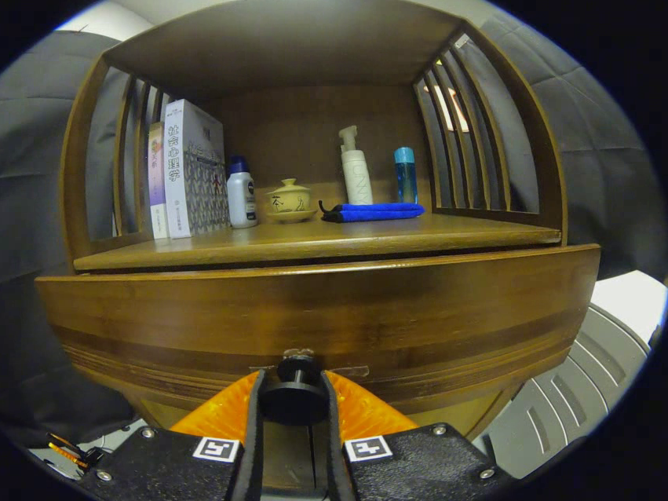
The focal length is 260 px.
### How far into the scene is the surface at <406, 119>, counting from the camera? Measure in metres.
0.487 m from the camera.

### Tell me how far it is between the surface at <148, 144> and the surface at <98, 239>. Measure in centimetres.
It's about 21.4 cm.

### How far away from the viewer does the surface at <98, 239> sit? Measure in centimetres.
Depth: 22.5 cm.

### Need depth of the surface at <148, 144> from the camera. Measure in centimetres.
Estimated at 31.6 cm.

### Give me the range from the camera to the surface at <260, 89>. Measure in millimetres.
That's 450 mm.

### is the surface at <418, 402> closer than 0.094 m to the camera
nope

